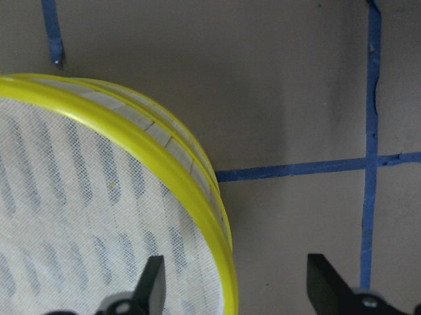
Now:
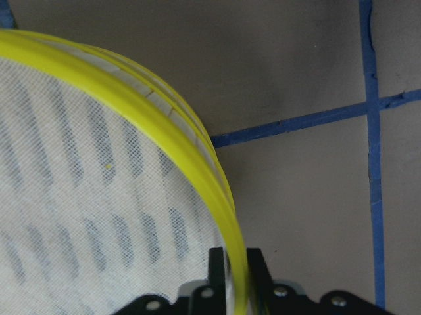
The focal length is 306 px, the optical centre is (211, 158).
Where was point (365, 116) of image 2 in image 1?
[363, 170]
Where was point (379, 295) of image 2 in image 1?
out of view
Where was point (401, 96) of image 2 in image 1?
[398, 156]
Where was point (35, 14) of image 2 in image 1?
[83, 46]
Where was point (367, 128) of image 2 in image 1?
[364, 181]
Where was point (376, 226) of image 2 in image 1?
[364, 273]
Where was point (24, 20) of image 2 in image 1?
[72, 50]
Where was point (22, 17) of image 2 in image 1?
[71, 48]
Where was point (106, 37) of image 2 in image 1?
[142, 73]
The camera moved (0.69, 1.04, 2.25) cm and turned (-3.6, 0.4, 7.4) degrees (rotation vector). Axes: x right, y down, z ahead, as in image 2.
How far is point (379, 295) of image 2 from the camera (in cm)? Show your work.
In image 1: out of view, so can't triangulate
Estimated depth ~ 28.9 cm
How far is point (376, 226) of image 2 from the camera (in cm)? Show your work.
In image 1: (364, 273)
Lens distortion: small
Without the rotation = (364, 273) rotated by (3.6, -0.4, -7.4) degrees = (370, 231)
Disparity in x = 370 - 376 = -6 px, too small to triangulate
Estimated depth ~ 26.6 cm
